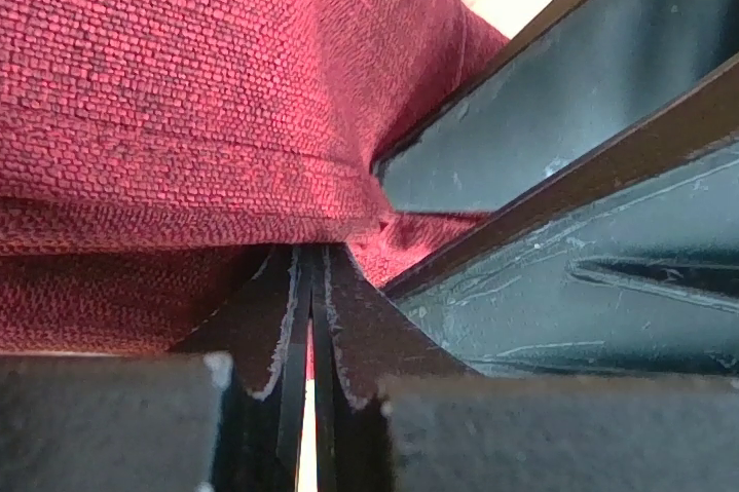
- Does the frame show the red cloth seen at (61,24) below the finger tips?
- No.
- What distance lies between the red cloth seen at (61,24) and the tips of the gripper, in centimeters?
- About 7.8 cm straight-line.
